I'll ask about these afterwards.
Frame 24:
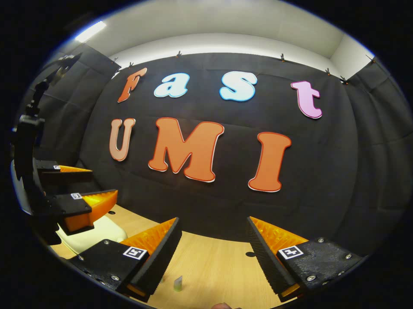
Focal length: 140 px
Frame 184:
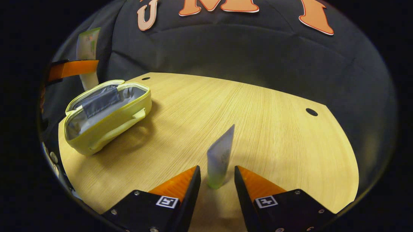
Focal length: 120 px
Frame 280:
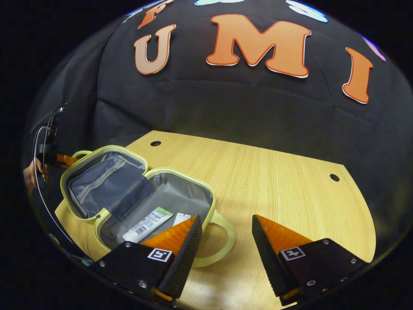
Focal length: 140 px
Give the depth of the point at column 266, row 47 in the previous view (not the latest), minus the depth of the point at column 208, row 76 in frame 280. -9.3 cm
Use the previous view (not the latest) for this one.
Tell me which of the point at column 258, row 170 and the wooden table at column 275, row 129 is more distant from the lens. the wooden table at column 275, row 129
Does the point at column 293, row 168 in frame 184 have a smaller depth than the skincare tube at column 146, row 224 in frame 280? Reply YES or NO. YES
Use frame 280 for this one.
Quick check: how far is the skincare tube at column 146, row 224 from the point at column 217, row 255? approx. 19.1 cm
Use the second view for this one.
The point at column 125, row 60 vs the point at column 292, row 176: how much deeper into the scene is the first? approx. 55.3 cm
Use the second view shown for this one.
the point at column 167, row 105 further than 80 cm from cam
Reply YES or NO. NO
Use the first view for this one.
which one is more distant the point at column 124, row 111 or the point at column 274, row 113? the point at column 124, row 111
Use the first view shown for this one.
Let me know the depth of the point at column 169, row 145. approx. 68.3 cm
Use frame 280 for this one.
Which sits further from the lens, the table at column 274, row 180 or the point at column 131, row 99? the point at column 131, row 99
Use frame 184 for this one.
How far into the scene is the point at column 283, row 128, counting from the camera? approx. 27.6 cm
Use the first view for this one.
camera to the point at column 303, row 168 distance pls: approx. 53.5 cm
